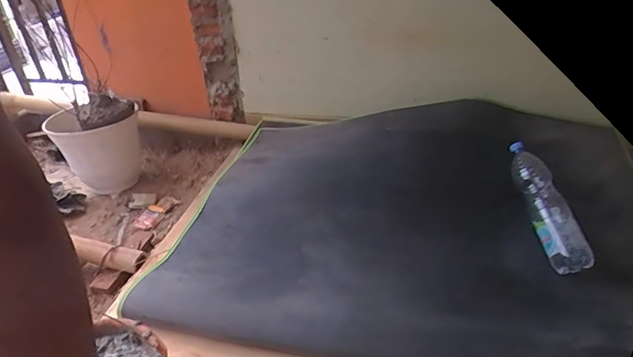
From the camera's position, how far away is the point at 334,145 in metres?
1.310

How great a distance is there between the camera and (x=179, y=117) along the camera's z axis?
1.642 metres

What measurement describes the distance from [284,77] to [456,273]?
0.942 m

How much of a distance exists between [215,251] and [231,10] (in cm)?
85.5

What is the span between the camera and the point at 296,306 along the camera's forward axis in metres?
0.883

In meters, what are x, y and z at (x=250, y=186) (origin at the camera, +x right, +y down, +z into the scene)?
(-0.191, 0.022, 1.247)

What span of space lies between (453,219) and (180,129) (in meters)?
1.096

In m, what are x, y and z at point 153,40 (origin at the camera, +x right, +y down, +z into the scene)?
(-0.579, -0.490, 1.545)

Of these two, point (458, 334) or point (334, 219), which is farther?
point (334, 219)

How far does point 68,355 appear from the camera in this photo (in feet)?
0.995

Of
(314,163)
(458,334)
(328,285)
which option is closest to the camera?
(458,334)

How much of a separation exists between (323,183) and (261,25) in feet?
1.953

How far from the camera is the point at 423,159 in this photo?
1.091 metres

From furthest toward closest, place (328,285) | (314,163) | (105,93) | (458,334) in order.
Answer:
(105,93) → (314,163) → (328,285) → (458,334)

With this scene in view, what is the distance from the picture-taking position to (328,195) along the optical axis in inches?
47.51

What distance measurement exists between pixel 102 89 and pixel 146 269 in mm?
664

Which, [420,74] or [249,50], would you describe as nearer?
[420,74]

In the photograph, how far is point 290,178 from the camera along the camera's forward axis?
125.6 centimetres

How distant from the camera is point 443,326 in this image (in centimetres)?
80.2

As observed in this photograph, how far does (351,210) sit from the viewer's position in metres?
1.156

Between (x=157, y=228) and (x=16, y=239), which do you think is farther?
(x=157, y=228)

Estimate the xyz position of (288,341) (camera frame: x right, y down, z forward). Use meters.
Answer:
(-0.054, 0.315, 0.839)

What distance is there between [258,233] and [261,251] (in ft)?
0.208
